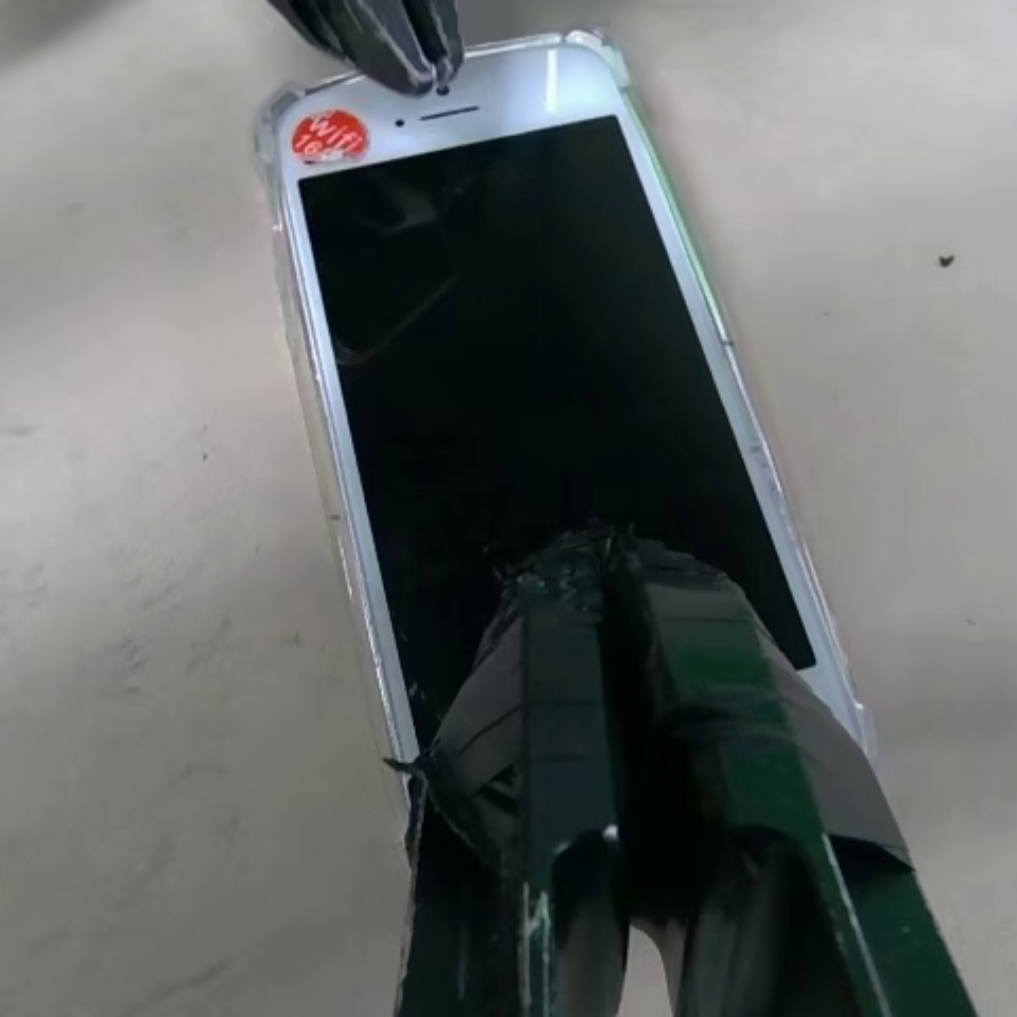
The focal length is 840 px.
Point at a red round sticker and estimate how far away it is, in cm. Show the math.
Pixel: (329, 136)
Edge pixels: (293, 136), (367, 136)
Span in the image = 367 - 293 = 74 px
Physical span: about 1.1 cm
Depth = focal length * physical span / span in the image = 840 * 1.1 / 74 = 12.5 cm
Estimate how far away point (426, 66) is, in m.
0.125
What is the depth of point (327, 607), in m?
0.109
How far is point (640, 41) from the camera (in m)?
0.132
